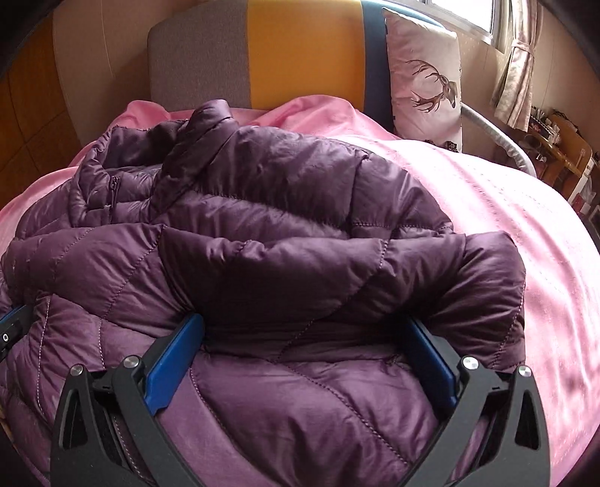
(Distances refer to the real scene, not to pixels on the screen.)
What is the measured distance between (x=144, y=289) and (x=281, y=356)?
6.6 cm

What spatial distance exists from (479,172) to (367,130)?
1.434ft

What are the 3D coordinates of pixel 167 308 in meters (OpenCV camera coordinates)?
(-0.058, 0.025, 0.088)

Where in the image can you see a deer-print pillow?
(424, 79)

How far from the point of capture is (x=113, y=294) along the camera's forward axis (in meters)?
0.078

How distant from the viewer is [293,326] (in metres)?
0.089

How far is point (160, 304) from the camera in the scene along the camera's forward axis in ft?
0.284

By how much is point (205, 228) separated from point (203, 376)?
0.204ft

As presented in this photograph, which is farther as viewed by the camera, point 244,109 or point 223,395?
point 244,109

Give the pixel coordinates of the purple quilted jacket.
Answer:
(281,244)

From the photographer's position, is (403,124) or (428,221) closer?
(428,221)

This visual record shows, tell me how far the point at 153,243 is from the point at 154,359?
53 mm

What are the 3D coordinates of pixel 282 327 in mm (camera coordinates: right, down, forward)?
(-7, 30, 89)

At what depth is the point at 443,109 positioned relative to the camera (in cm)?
53.8

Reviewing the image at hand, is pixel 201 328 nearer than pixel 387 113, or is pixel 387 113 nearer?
pixel 201 328

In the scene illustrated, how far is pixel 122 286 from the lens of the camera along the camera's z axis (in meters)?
0.080

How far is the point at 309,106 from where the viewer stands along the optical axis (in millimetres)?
587

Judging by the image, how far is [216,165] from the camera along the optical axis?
0.104 m

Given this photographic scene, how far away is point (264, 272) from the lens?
0.082 metres

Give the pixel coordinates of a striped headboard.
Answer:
[300,49]
